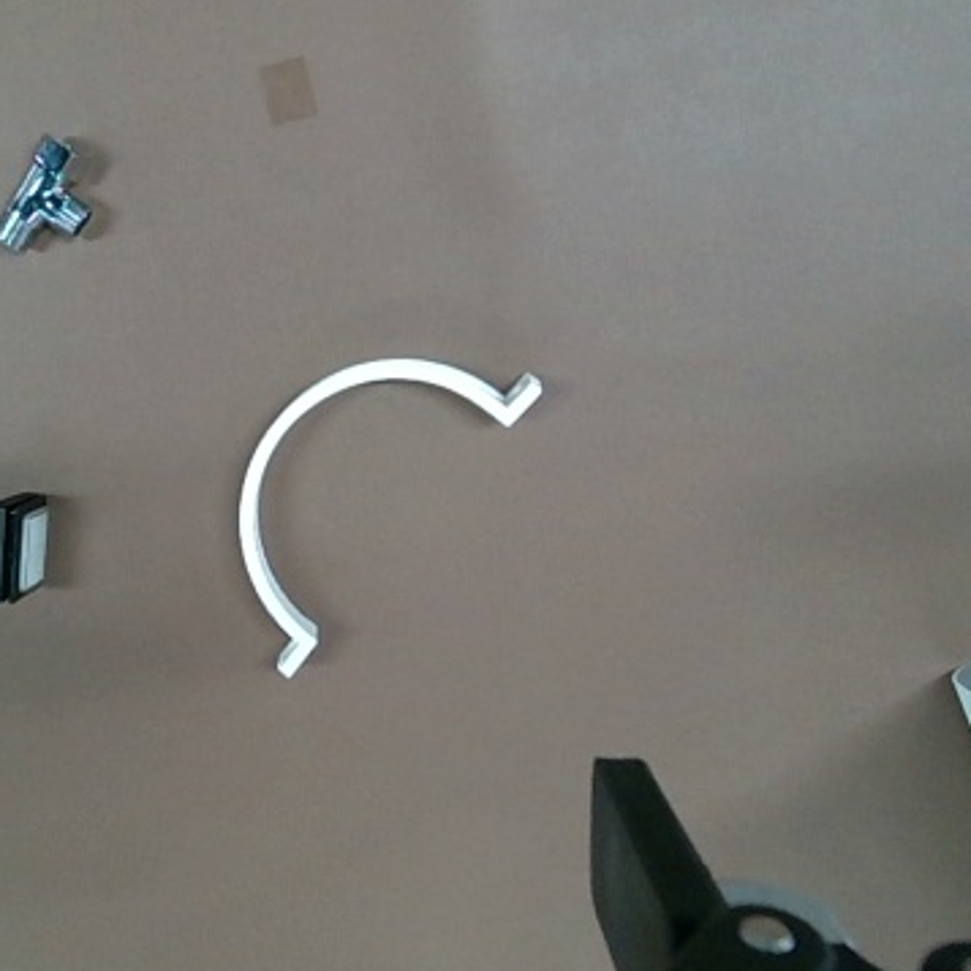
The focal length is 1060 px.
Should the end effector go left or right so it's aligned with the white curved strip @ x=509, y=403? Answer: right
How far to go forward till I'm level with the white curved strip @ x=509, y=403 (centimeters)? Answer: 36.6
